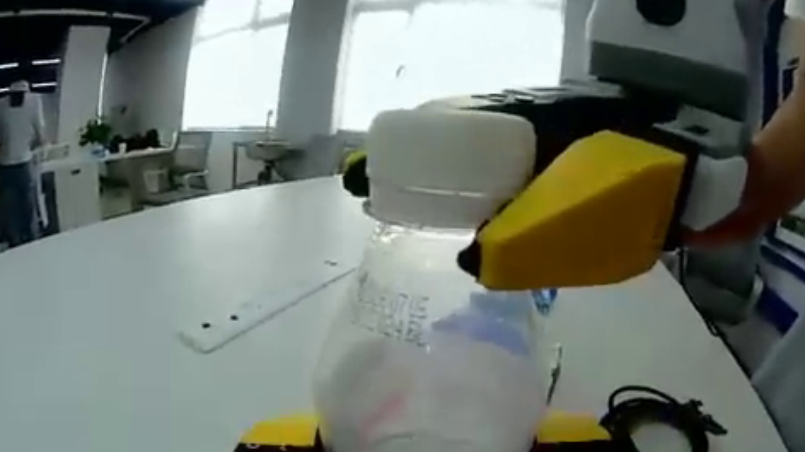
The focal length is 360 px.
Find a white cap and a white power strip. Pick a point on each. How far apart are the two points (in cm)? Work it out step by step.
White cap: at (444, 156), depth: about 6.0 cm
White power strip: at (270, 307), depth: about 37.1 cm
Difference in the image plane: about 19.3 cm
Depth difference = 37.1 - 6.0 = 31.1 cm
Total distance = sqrt(difference in the image plane^2 + depth difference^2) = sqrt(19.3^2 + 31.1^2) = 36.6 cm
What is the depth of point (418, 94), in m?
2.552
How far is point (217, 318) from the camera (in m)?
0.329
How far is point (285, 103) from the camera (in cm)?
288.6
